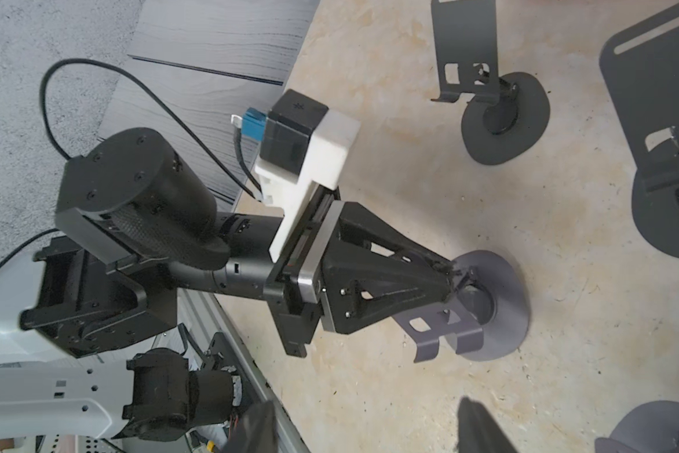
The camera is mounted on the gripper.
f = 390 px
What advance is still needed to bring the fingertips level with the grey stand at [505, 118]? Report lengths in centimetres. 28.1 cm
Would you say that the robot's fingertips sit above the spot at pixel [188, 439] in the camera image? yes
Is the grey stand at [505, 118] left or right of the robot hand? right
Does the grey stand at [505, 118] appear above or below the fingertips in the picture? above
